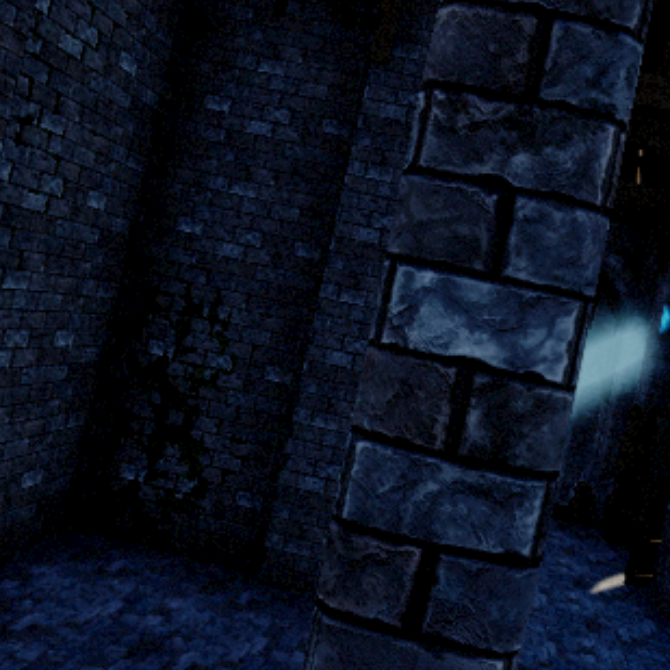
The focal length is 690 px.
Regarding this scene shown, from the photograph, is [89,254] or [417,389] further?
[89,254]

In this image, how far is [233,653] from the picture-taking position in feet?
22.6

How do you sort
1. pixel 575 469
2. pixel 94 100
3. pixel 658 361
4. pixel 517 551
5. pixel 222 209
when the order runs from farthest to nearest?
pixel 575 469, pixel 658 361, pixel 222 209, pixel 94 100, pixel 517 551

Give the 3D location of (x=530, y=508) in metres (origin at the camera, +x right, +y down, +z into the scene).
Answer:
(0.44, 0.38, 1.50)

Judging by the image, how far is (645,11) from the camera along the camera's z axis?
146 cm

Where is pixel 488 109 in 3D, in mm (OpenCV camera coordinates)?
(350, -509, 1505)

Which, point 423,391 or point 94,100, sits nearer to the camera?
point 423,391

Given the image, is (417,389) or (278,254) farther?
(278,254)

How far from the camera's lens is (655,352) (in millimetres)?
12698

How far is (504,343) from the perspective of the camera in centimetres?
150

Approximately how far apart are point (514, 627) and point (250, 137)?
8025 millimetres

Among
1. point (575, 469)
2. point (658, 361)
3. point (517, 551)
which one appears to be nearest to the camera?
point (517, 551)

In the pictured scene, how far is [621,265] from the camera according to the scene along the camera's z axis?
1569 cm

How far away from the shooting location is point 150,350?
29.9 ft

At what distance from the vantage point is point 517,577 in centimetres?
151

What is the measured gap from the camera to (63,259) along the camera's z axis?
7.90 m

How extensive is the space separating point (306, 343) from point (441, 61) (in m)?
7.16

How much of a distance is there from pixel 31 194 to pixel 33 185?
0.28ft

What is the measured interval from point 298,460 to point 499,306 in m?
7.08

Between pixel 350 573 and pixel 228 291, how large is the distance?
24.5 ft

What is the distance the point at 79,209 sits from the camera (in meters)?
7.93

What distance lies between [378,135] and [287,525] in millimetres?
4693

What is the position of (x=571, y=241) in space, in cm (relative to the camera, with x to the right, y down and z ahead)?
(53, -21, 147)
